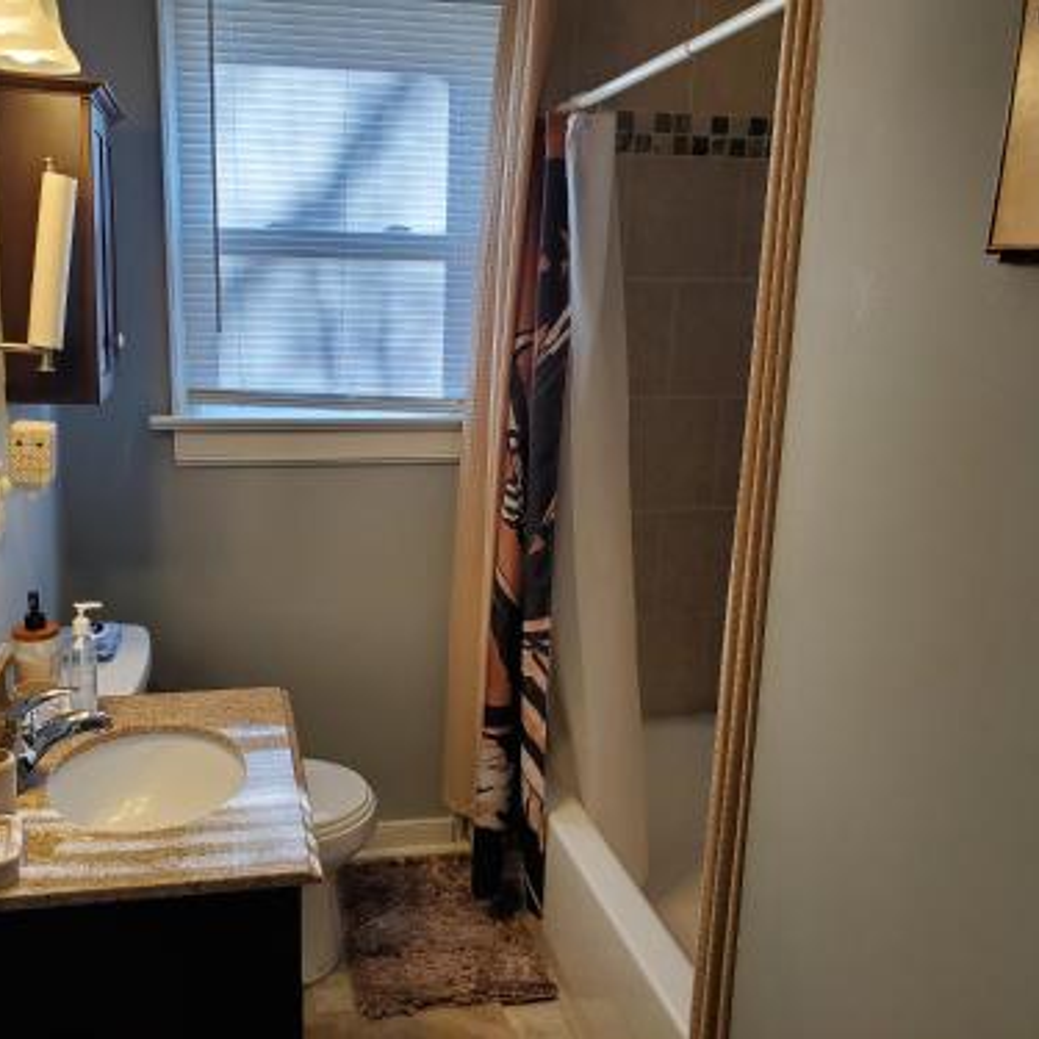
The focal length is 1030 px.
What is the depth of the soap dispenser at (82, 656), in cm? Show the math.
Edges: (85, 601), (80, 711)
Real size ≈ 19.2 cm
Apparent size = √((85 − 80)² + (711 − 601)²) = 110 px
Distance = focal length × real size / apparent size = 1030 × 19.2 / 110 = 179.8 cm
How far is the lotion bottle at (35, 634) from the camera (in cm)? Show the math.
Edges: (34, 589), (38, 689)
Real size ≈ 17.0 cm
Apparent size = √((38 − 34)² + (689 − 589)²) = 100 px
Distance = focal length × real size / apparent size = 1030 × 17.0 / 100 = 175.1 cm
